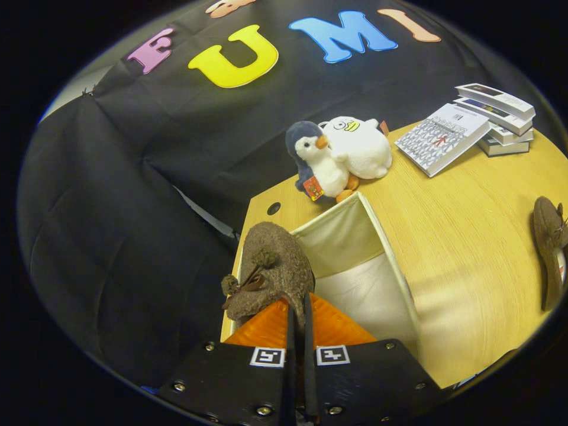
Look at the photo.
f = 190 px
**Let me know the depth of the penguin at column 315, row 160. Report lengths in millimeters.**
415

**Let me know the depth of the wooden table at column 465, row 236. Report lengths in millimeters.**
218

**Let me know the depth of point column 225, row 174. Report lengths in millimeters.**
844

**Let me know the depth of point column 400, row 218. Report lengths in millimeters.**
336

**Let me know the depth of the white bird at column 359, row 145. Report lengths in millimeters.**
386

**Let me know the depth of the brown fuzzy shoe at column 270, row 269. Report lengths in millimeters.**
144

